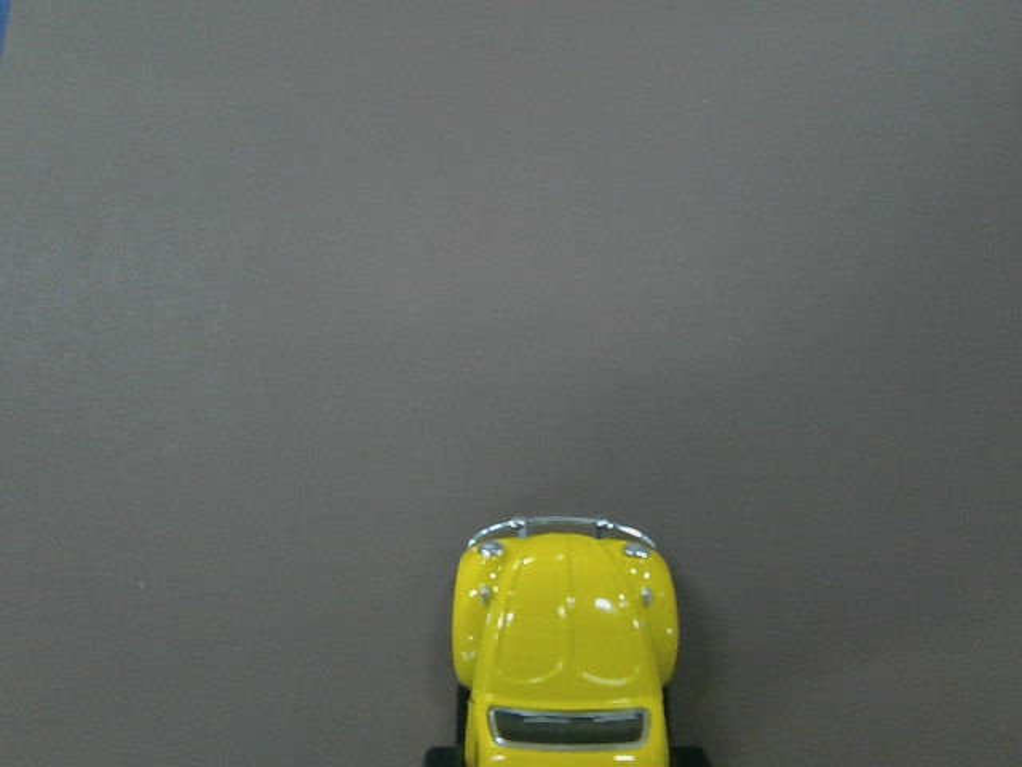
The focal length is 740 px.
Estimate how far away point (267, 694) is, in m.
0.171
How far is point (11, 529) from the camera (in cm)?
18.2
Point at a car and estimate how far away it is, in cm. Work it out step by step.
Pixel: (566, 627)
Edge pixels: (452, 641), (677, 641)
Size in pixels = 677 - 452 = 225 px
True size ≈ 4.4 cm
Depth = focal length × true size / size in pixels = 740 × 4.4 / 225 = 14.5 cm
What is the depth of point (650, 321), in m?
0.199
